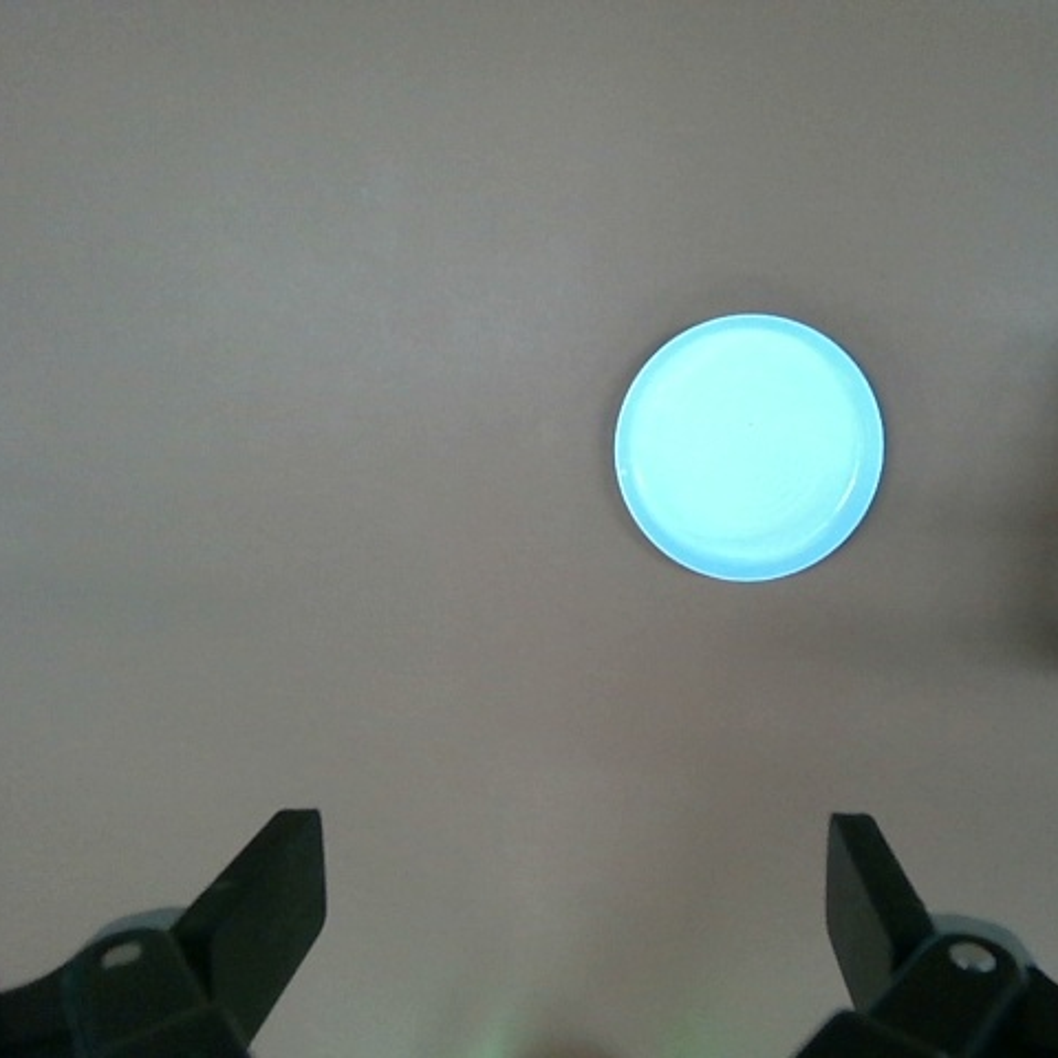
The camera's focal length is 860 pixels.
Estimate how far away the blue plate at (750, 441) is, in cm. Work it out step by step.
True size ≈ 18.5 cm
Opposite edges: (616, 448), (882, 448)
Apparent size = 882 - 616 = 266 px
Distance = focal length * true size / apparent size = 860 * 18.5 / 266 = 59.8 cm
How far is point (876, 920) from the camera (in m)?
0.119
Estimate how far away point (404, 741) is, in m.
0.670
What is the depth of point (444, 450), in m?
0.628
